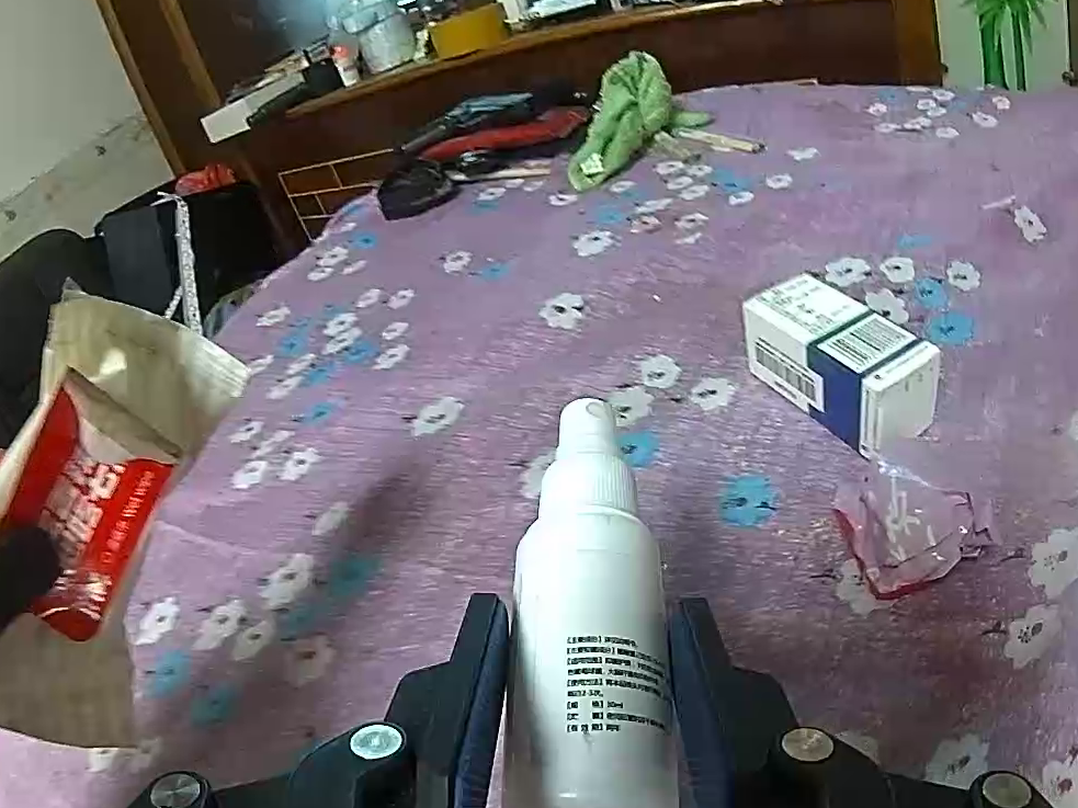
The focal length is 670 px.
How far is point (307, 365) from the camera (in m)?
0.39
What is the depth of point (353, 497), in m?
0.29
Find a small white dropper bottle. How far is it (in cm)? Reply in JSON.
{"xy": [591, 764], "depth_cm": 9.5}
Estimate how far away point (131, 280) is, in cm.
105.8
